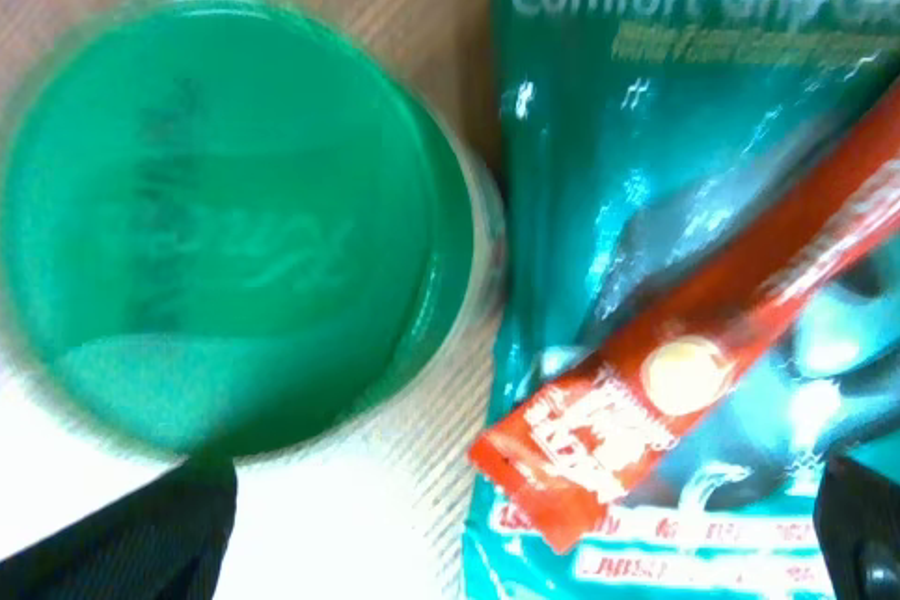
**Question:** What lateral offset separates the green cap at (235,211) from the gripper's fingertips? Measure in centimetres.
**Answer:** Left 3.4 cm.

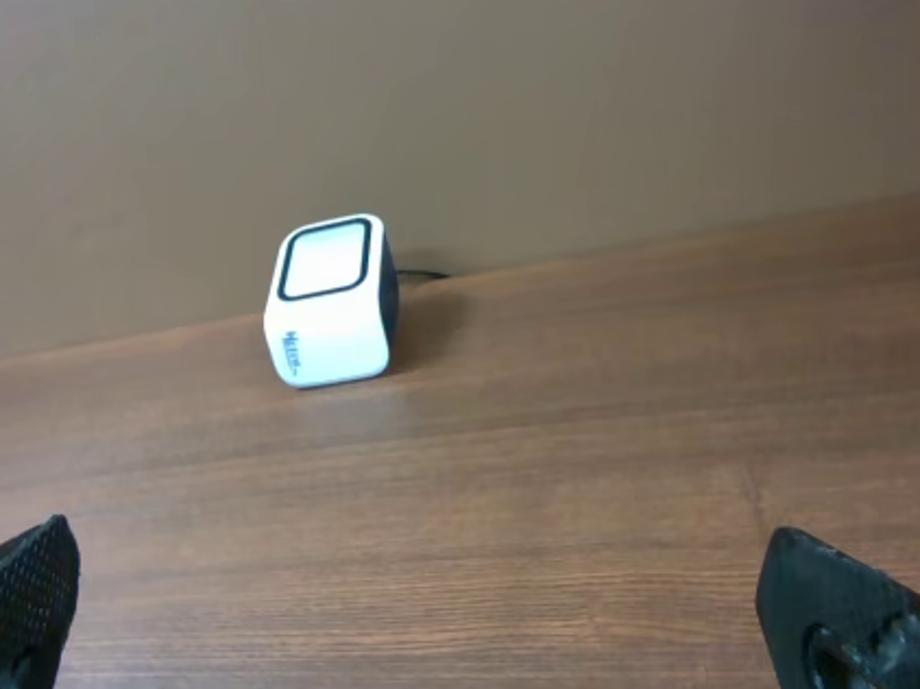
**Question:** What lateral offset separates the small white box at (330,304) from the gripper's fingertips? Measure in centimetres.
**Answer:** Left 6.6 cm.

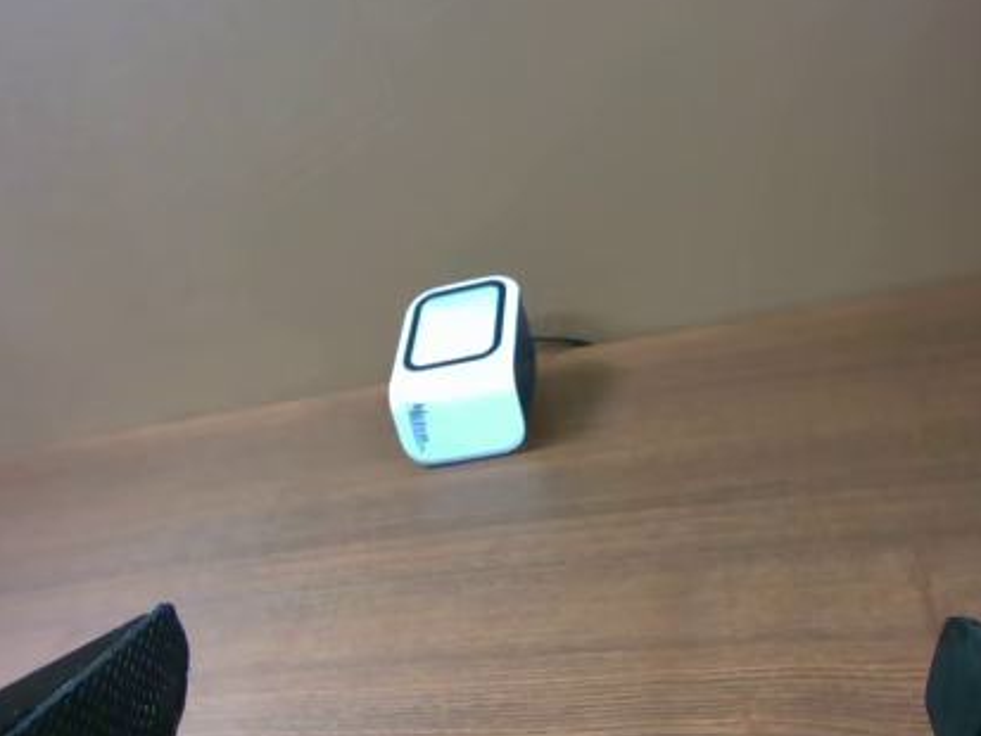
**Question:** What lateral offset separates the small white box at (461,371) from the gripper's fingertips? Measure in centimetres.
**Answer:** Left 6.6 cm.

